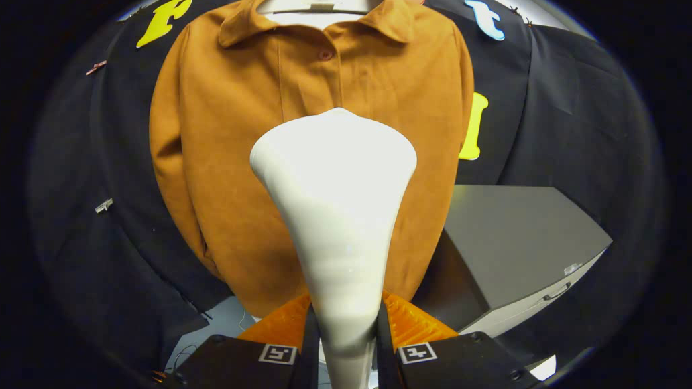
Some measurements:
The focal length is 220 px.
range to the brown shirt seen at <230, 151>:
0.209 m
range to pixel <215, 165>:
0.211 m
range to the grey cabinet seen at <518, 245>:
0.260 m
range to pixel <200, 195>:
0.221 m
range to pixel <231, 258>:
0.268 m
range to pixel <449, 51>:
0.196 m
